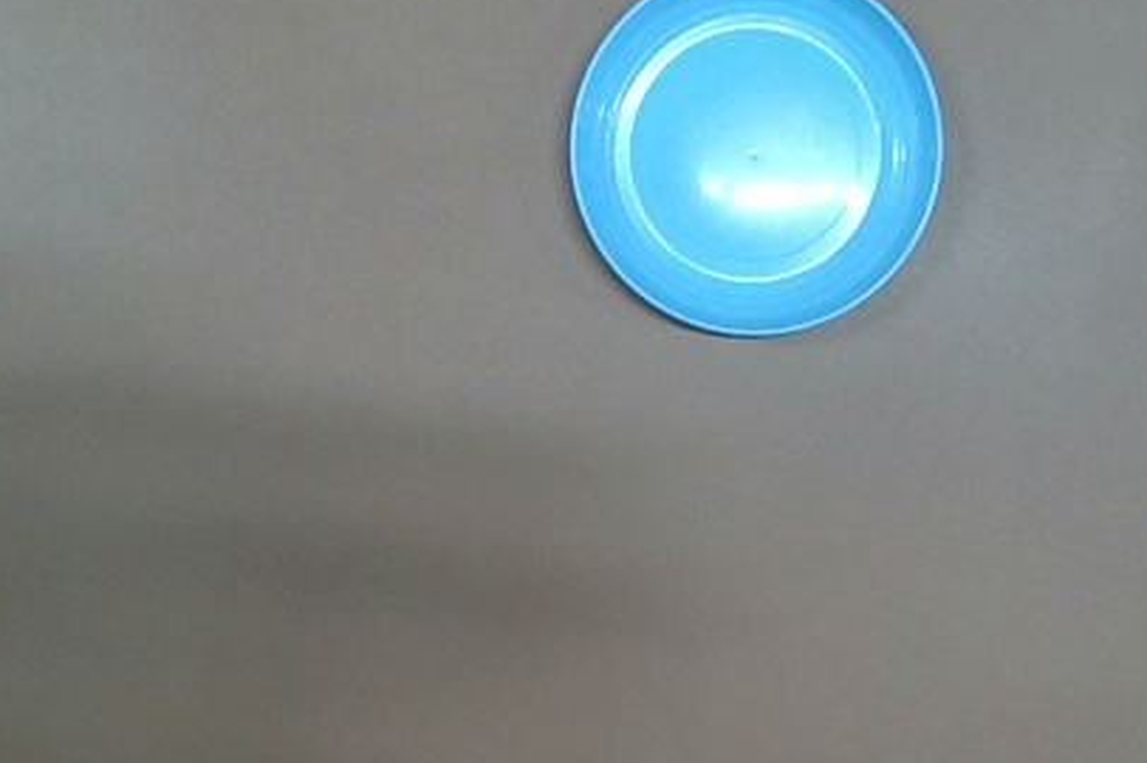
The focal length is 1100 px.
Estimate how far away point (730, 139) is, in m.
0.597
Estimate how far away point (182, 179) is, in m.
0.615
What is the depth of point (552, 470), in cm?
62.2
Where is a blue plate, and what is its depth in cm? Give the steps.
Pixel: (761, 125)
Opposite edges: (625, 15), (889, 279)
Size in pixels = √((889 - 625)² + (279 - 15)²) = 373 px
True size ≈ 19.8 cm
Depth = focal length · true size / size in pixels = 1100 · 19.8 / 373 = 58.4 cm
